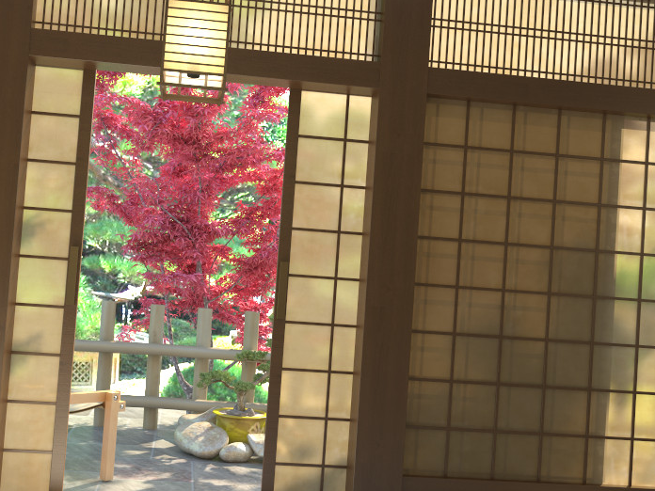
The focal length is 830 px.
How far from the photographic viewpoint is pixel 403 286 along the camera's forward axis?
4.35m

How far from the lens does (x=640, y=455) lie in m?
4.63

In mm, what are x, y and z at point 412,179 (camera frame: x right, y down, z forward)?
(440, -345, 4378)

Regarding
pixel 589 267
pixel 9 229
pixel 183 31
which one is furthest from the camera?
pixel 589 267

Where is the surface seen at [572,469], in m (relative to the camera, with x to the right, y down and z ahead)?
(1.31, 1.20, 4.57)

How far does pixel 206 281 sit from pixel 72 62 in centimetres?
452

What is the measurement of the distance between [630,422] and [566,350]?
529mm

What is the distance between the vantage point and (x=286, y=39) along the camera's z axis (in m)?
4.39

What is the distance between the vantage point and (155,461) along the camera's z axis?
566 centimetres

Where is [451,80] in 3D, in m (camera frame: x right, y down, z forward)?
(0.65, -0.87, 4.44)

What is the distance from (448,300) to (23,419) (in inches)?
90.7

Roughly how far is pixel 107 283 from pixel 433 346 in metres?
6.59

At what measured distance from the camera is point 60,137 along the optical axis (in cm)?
428

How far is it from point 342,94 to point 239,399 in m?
2.80

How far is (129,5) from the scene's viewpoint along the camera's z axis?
14.0 ft

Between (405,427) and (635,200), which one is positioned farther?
(635,200)

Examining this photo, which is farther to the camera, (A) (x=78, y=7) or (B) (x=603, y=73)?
(B) (x=603, y=73)

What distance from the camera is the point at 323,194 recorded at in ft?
14.8

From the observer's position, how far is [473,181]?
4.53m

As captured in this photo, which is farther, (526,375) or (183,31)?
(526,375)

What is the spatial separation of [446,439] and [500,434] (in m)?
0.29

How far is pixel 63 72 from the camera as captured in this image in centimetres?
429

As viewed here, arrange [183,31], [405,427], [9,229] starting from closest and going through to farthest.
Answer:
[183,31]
[9,229]
[405,427]
